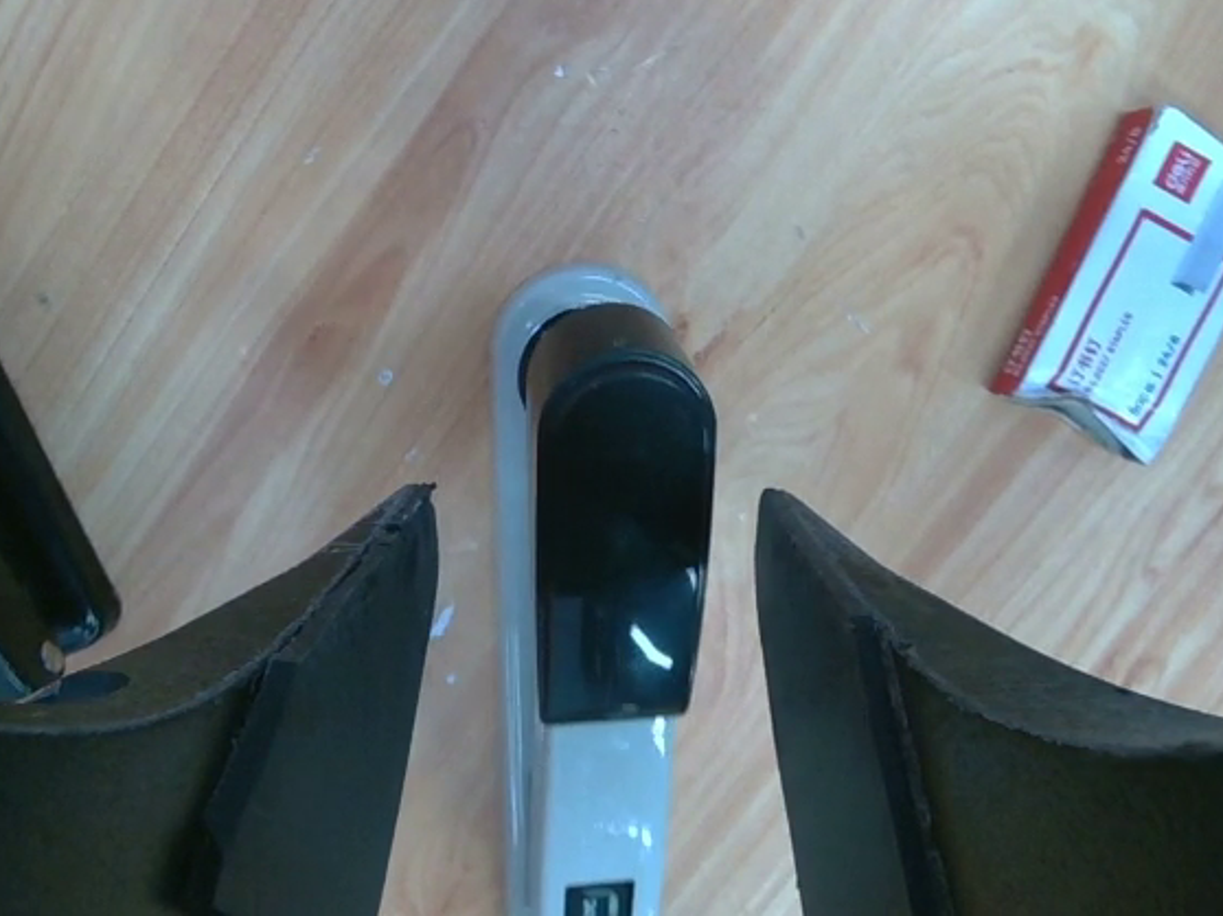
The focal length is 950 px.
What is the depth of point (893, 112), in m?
0.197
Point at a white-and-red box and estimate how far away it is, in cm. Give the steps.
Position in the image: (1182, 209)
Edges: (1075, 421), (1216, 139)
Span in the image = sqrt((1216 - 1075)^2 + (421 - 139)^2) = 315 px
Actual span: about 6.6 cm
Distance = focal length * actual span / span in the image = 950 * 6.6 / 315 = 19.9 cm
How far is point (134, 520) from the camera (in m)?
0.188
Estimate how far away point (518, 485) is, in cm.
19.3
